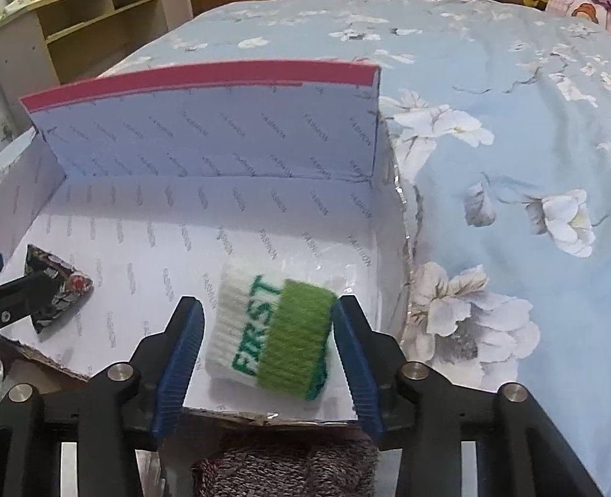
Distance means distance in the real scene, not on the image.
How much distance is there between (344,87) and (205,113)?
0.294ft

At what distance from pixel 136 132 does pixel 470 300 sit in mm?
241

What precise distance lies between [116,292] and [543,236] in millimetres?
263

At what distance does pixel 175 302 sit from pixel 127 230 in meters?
0.075

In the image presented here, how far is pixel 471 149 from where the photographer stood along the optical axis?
0.799 feet

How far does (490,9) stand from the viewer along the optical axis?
855 mm

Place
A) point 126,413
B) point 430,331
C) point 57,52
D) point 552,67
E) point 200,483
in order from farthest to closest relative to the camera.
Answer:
point 57,52
point 552,67
point 430,331
point 200,483
point 126,413

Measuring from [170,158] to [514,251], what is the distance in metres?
0.240

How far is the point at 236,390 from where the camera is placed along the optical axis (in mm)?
154

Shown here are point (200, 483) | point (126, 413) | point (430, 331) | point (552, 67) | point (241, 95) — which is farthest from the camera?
point (552, 67)

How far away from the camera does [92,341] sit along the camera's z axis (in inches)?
6.68

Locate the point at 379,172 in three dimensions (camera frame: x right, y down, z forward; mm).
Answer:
(44, -44, 200)

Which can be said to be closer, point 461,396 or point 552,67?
point 461,396

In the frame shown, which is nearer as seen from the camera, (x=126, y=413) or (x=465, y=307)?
(x=126, y=413)

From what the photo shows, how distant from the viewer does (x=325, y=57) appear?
44.4 centimetres

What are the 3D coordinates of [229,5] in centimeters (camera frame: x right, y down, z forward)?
(-25.8, -87.0, 102.1)

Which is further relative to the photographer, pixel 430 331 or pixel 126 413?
pixel 430 331

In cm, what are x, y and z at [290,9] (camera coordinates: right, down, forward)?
(-2.7, -66.6, 81.7)

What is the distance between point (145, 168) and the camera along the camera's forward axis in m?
0.250

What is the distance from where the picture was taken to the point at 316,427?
104 mm

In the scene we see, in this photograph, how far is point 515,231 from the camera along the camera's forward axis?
186 mm

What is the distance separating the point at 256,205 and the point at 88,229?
12.7 centimetres

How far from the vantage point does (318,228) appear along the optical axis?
0.210 m
